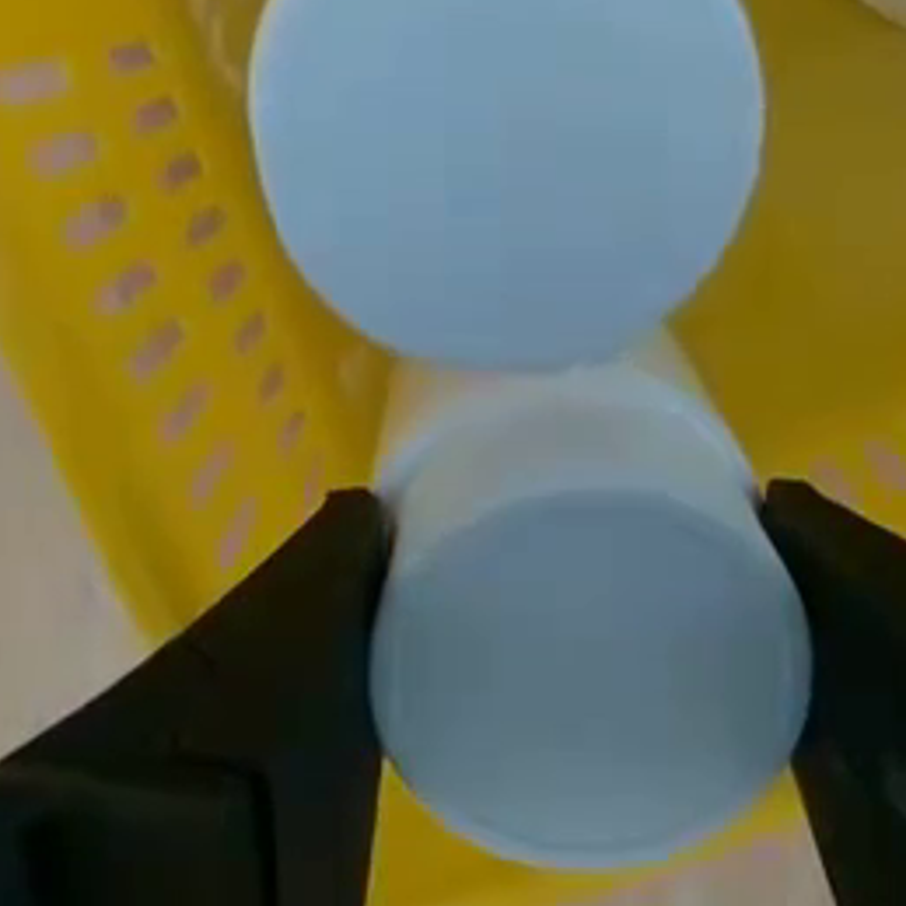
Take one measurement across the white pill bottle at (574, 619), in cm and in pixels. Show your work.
True span: about 3.2 cm
Endpoints: (379, 619), (802, 619)
Span in the image = 802 - 379 = 423 px
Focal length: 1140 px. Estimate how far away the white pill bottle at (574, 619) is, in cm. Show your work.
Depth = focal length * true span / span in the image = 1140 * 3.2 / 423 = 8.6 cm
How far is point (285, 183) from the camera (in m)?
0.08
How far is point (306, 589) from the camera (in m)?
0.08
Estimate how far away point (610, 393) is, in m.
0.10
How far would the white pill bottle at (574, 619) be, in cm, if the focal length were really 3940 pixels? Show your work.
Depth = focal length * true span / span in the image = 3940 * 3.2 / 423 = 29.8 cm
